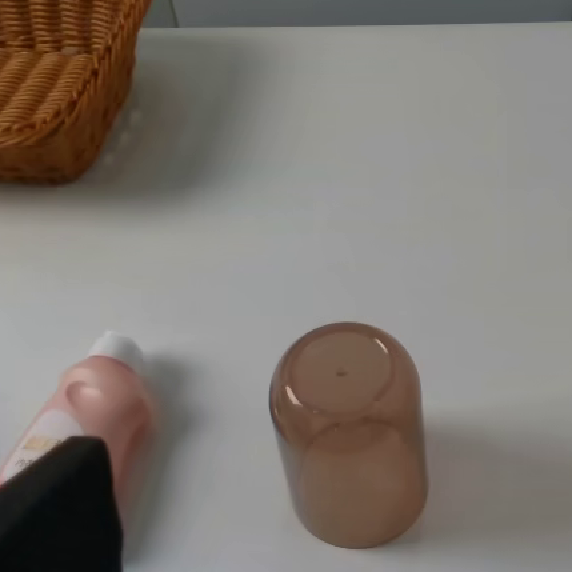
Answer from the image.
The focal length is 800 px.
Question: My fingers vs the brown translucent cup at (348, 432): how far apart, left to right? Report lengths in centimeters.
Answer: Should be 2.2 cm left.

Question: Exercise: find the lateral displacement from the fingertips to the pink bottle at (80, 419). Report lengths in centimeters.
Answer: 15.0 cm left, approximately.

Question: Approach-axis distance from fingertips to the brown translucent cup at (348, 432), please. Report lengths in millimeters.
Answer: Close to 161 mm.

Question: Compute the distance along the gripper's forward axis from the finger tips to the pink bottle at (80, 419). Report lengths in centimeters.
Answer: 22.1 cm more.

